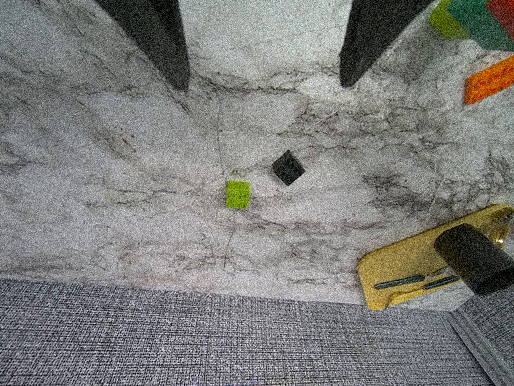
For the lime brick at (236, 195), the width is 3.3 centimeters.
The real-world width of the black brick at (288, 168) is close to 3.3 centimeters.
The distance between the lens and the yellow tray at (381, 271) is 49.0 centimeters.
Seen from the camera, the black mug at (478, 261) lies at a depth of 37.9 centimeters.
